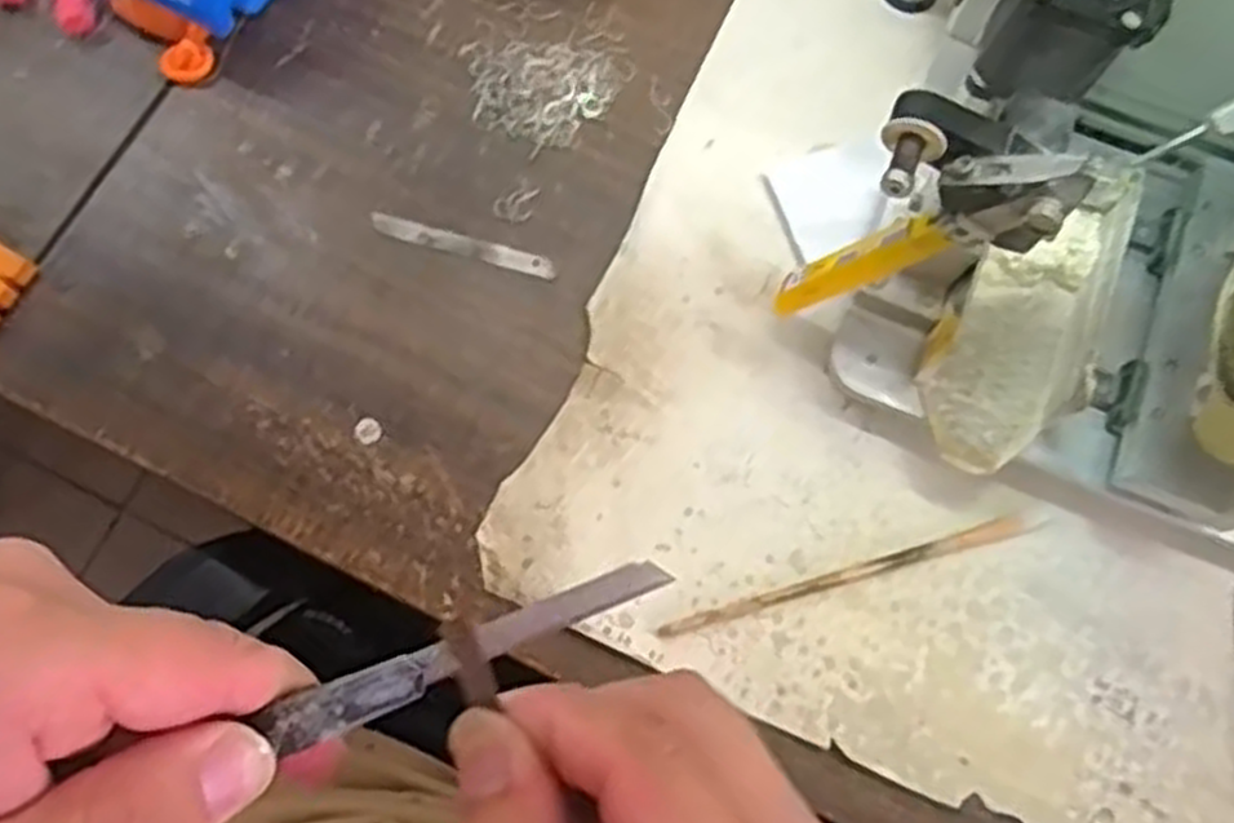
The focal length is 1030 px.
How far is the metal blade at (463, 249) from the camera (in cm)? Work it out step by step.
Endpoints: (371, 221), (555, 271)
Actual span ≈ 8.1 cm
Span in pixels = √((555 − 371)² + (271 − 221)²) = 191 px
Depth = focal length × actual span ÷ span in pixels = 1030 × 8.1 ÷ 191 = 43.7 cm
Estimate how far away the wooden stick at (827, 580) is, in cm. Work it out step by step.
Endpoints: (656, 630), (1032, 520)
Actual span ≈ 15.0 cm
Span in pixels = √((1032 − 656)² + (630 − 520)²) = 392 px
Depth = focal length × actual span ÷ span in pixels = 1030 × 15.0 ÷ 392 = 39.4 cm
